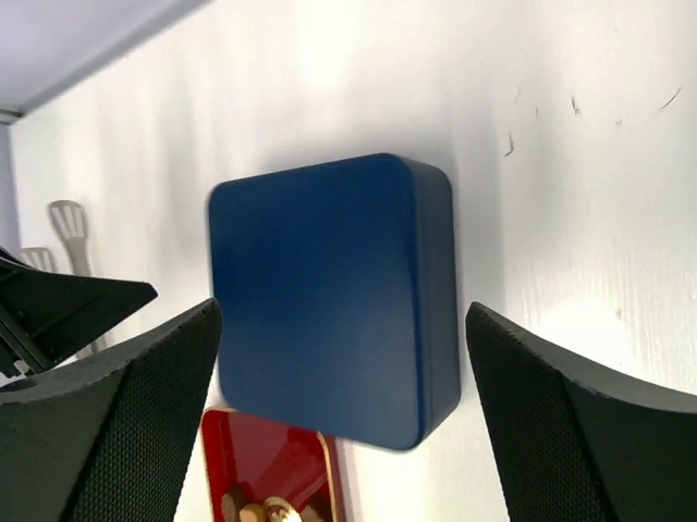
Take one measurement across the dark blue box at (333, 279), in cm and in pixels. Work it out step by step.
True span ≈ 17.4 cm
Edge pixels: (328, 163), (341, 436)
Span in the image = √((341 - 328)² + (436 - 163)²) = 273 px
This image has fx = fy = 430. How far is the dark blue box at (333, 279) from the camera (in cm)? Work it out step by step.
Depth = focal length · true span / span in the image = 430 · 17.4 / 273 = 27.4 cm
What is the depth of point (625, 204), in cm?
24.1
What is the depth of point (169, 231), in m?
0.48
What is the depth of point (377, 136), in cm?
32.9
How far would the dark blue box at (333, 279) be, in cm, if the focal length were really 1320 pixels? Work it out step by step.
Depth = focal length · true span / span in the image = 1320 · 17.4 / 273 = 84.1 cm
